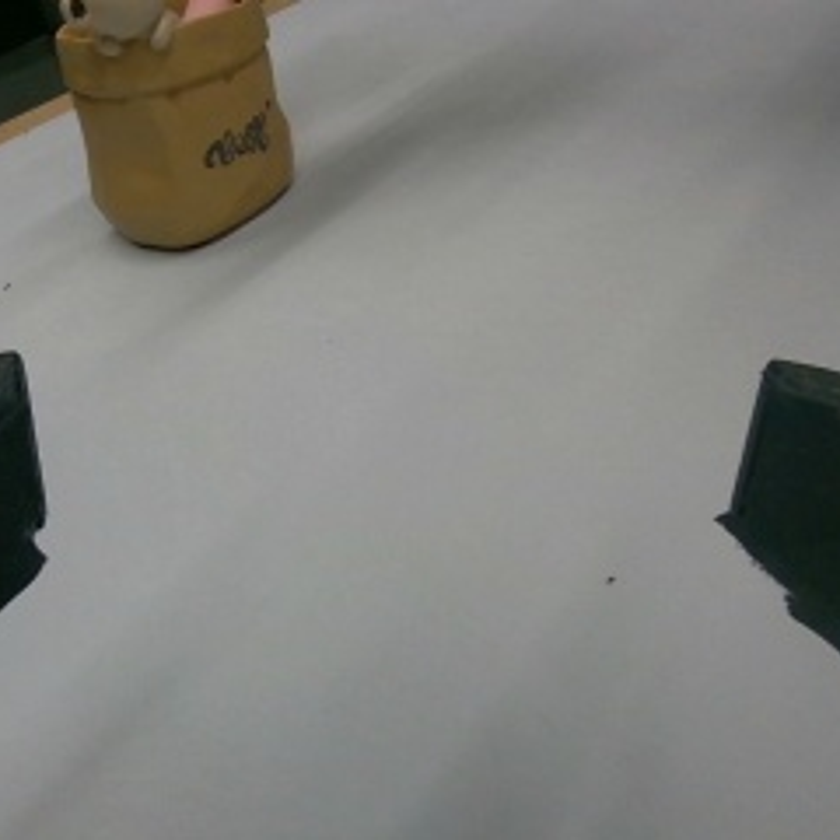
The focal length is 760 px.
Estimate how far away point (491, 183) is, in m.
0.303
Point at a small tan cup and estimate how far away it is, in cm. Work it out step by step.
Location: (187, 131)
Edge pixels: (84, 146), (279, 106)
Apparent size = sqrt((279 - 84)^2 + (146 - 106)^2) = 199 px
True size: about 7.6 cm
Distance from the camera = focal length * true size / apparent size = 760 * 7.6 / 199 = 29.0 cm
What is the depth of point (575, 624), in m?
0.157
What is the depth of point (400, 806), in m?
0.136
